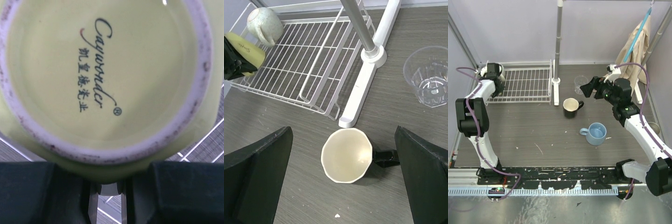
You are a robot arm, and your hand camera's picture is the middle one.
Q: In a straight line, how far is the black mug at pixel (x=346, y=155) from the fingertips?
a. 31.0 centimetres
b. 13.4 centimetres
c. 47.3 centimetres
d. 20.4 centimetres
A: d.
